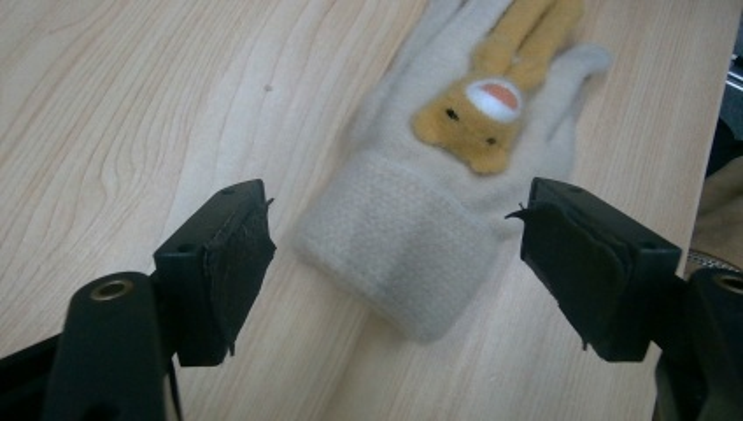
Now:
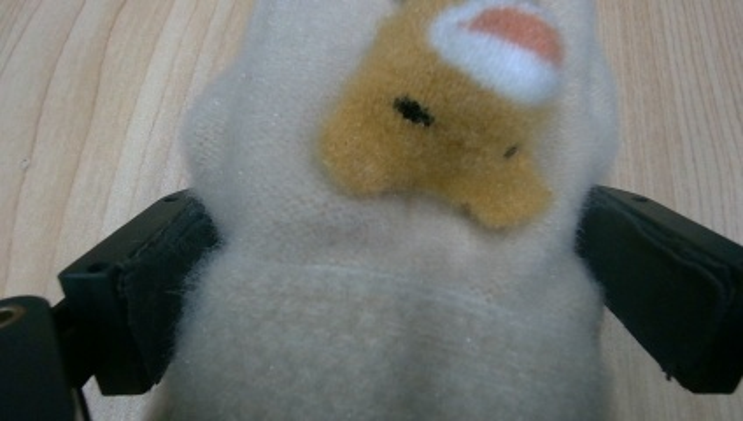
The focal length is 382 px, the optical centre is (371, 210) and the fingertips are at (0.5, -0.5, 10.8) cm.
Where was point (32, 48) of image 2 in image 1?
[276, 23]
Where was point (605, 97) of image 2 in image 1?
[568, 138]
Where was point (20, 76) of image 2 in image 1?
[269, 37]
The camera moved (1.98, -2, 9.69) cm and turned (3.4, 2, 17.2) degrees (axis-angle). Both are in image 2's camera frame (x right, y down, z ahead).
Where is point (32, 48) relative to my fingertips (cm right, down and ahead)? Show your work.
In image 1: (276, 23)
Lens distortion: small
Corrected for the turn = (276, 23) rotated by (-3.4, -2, -17.2) degrees = (217, 86)
Shift in x = 217 - 32 = 185 px
Pixels from centre = 217 - 371 = -154 px
Depth = (focal length · move right - pixels from centre · move ahead) / shift = (382 · 1.98 - (-154) · 9.69) / 185 = (756.36 - (-1492.26)) / 185 = 2248.62 / 185 = 12.2 cm
Right of the camera = (x - centre x) · depth / focal length = (32 - 371) · 12.2 / 382 = -10.8 cm
Down from the camera = (y - centre y) · depth / focal length = (48 - 210) · 12.2 / 382 = -5.2 cm
From the fingertips = (right, down, depth) - fingertips = (-10.8, -5.2, 12.2) - (0.5, -0.5, 10.8) = (-11.3, -4.7, 1.4) cm
Is that point where the fingertips would close? no
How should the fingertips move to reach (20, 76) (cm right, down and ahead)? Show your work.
In image 1: (269, 37)
Lens distortion: small
Corrected for the turn = (269, 37) rotated by (-3.4, -2, -17.2) degrees = (214, 100)
Shift in x = 214 - 20 = 194 px
Pixels from centre = 214 - 371 = -157 px
Depth = (focal length · move right - pixels from centre · move ahead) / shift = (382 · 1.98 - (-157) · 9.69) / 194 = (756.36 - (-1521.33)) / 194 = 2277.69 / 194 = 11.7 cm
Right of the camera ≈ -10.9 cm
Down from the camera ≈ -4.2 cm
From the fingertips = (right, down, depth) - fingertips = (-10.9, -4.2, 11.7) - (0.5, -0.5, 10.8) = (-11.4, -3.7, 0.9) cm
Is that point where the fingertips would close? no
